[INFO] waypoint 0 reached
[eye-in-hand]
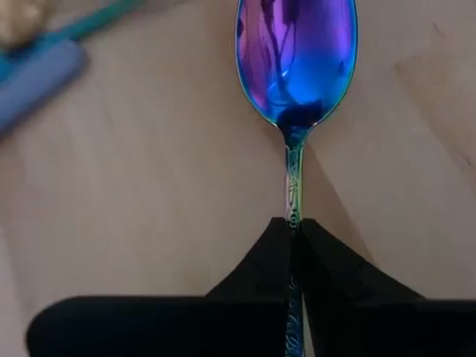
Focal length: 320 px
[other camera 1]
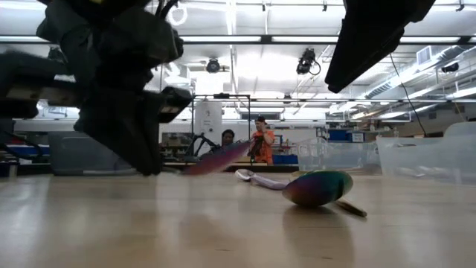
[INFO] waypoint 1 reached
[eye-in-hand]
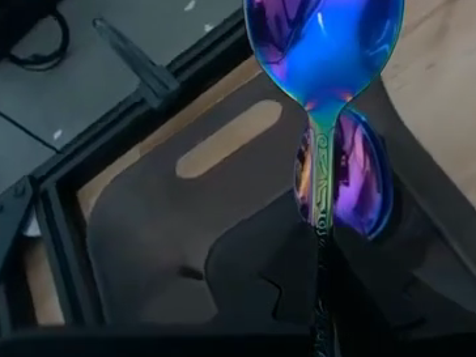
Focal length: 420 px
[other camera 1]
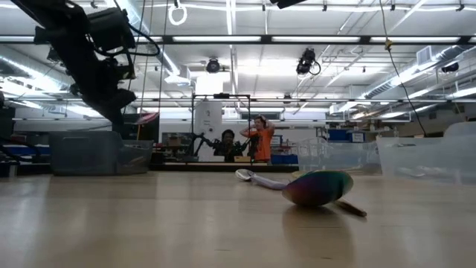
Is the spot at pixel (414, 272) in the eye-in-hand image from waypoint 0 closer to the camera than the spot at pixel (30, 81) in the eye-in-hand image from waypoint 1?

yep

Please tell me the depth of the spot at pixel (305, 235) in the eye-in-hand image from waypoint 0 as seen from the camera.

8.9cm

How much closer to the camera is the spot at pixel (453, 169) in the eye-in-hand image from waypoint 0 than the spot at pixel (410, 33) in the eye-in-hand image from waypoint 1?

13.0cm

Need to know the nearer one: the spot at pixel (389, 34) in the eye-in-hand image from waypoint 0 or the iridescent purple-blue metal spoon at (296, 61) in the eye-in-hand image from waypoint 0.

the iridescent purple-blue metal spoon at (296, 61) in the eye-in-hand image from waypoint 0

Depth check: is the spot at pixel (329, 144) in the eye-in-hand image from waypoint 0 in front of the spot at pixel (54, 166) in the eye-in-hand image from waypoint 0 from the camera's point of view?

yep

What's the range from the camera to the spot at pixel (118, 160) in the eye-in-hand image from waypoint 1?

31.3cm

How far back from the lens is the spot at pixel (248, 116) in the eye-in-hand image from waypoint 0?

14.1cm

